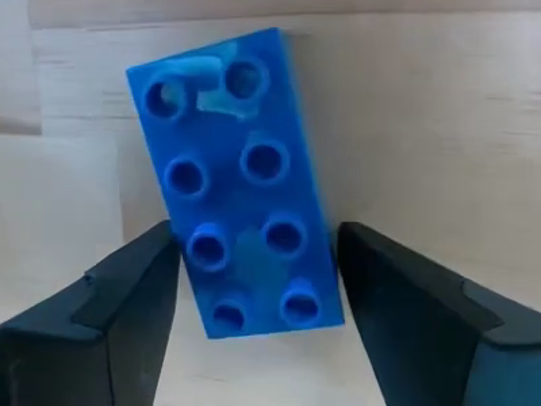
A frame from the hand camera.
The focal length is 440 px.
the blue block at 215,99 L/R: Left
